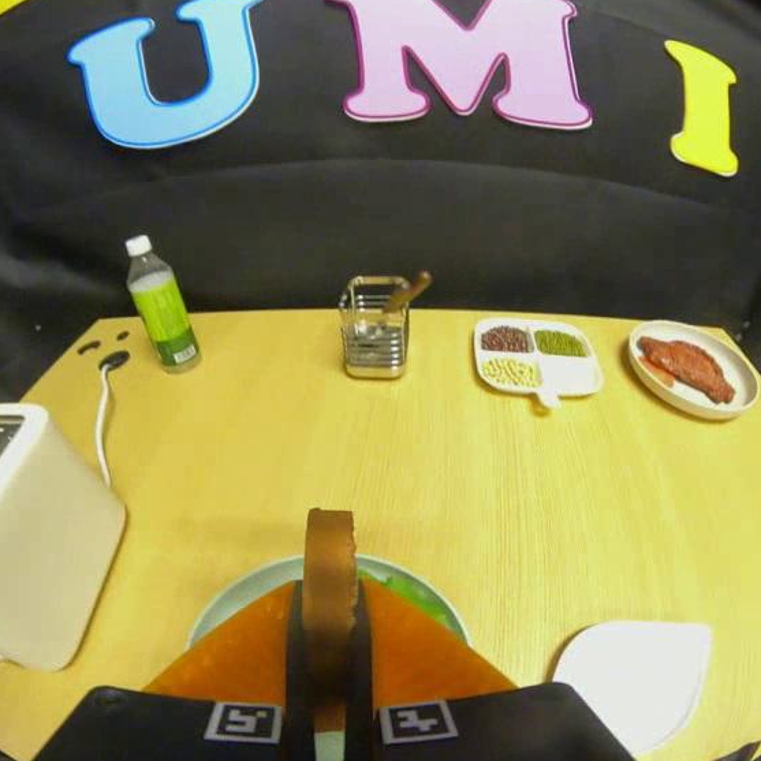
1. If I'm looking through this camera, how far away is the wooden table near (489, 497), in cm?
38.0 centimetres
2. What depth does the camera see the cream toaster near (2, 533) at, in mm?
217 millimetres
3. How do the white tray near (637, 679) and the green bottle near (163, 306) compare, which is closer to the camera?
the white tray
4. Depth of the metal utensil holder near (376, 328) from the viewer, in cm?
48.6 centimetres
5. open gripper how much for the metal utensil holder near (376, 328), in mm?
76 millimetres
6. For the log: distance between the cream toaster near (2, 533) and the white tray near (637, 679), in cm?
45.3 centimetres
